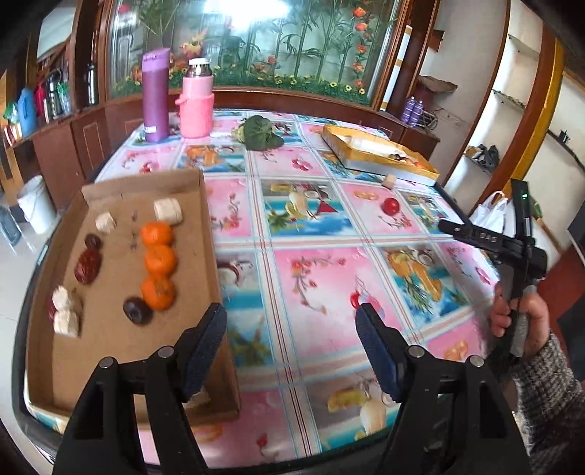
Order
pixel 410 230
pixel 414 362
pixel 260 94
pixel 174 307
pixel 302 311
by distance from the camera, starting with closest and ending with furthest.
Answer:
pixel 414 362, pixel 174 307, pixel 302 311, pixel 410 230, pixel 260 94

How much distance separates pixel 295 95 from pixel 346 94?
38.2 centimetres

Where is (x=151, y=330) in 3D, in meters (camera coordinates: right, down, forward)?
(-0.125, 0.076, 0.163)

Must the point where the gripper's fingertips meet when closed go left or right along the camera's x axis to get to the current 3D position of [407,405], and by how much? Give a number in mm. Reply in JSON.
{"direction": "right", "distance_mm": 34}

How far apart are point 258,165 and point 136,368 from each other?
379 mm

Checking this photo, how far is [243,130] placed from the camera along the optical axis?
1.377 ft

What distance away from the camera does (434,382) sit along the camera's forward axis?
5.2 cm

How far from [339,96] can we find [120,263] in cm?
153.9

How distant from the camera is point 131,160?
0.34m

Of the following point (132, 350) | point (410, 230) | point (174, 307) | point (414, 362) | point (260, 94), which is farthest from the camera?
point (260, 94)

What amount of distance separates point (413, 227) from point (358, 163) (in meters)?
0.18

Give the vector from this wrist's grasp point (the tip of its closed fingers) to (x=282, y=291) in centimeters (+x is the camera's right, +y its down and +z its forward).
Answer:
(-0.8, 1.2, 9.4)

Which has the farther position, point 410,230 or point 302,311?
point 410,230

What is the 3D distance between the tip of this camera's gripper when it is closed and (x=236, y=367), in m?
0.09

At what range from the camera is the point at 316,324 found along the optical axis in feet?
0.68

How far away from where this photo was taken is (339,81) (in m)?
1.18

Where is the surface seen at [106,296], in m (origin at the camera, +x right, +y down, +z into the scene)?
(-0.188, 0.051, 0.168)

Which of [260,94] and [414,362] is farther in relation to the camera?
[260,94]

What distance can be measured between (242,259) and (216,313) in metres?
0.15

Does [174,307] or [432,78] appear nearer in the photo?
[174,307]

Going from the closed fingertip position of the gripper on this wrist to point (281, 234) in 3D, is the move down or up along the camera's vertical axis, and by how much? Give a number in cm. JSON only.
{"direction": "up", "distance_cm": 5.0}

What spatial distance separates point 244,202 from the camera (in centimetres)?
30.9

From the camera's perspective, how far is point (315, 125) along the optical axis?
1.904 feet

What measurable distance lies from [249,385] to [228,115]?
0.62 m

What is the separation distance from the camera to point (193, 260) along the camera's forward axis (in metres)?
0.22

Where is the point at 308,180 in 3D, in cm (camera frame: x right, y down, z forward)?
(2.9, -11.3, 37.5)

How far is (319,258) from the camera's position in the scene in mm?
264
